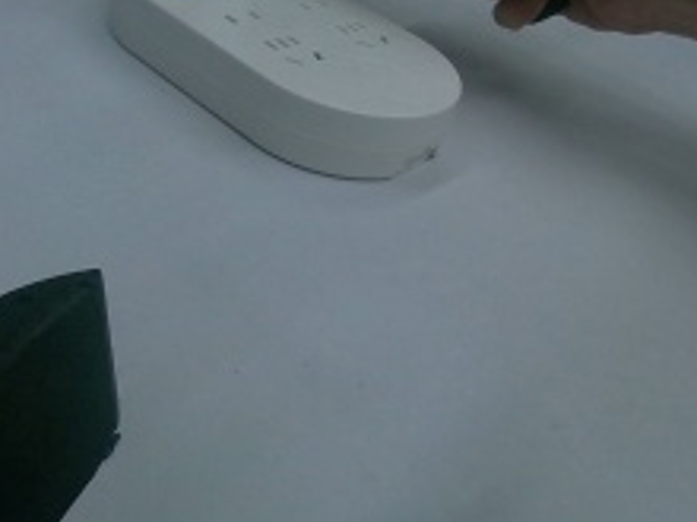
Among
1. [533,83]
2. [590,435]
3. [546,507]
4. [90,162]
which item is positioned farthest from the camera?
[533,83]

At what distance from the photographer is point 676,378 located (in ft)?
0.760

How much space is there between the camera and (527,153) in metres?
0.326

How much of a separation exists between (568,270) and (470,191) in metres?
0.054

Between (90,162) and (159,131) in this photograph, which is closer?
(90,162)

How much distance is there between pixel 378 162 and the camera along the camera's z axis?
0.269 metres

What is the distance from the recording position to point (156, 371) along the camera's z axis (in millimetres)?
188

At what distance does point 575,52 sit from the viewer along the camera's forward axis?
44.0 centimetres

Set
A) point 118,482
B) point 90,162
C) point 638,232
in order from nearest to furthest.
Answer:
point 118,482 → point 90,162 → point 638,232

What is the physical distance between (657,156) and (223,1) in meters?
0.233

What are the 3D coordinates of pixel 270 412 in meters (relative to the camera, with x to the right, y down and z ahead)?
(-0.020, 0.041, 0.186)

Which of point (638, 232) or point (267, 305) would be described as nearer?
point (267, 305)

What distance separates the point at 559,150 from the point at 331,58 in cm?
12.7

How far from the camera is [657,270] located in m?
0.278

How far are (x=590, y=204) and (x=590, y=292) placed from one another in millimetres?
64

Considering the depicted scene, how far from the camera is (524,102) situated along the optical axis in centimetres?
36.7

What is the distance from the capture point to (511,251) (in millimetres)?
264

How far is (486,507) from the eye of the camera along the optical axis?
0.585ft

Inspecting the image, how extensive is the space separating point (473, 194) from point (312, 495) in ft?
0.516

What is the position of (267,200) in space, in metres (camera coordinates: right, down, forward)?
(-0.029, -0.022, 0.252)

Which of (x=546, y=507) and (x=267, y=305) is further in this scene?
(x=267, y=305)

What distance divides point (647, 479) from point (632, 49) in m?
0.364

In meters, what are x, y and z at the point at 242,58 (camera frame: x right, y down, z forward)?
(-0.040, -0.078, 0.264)
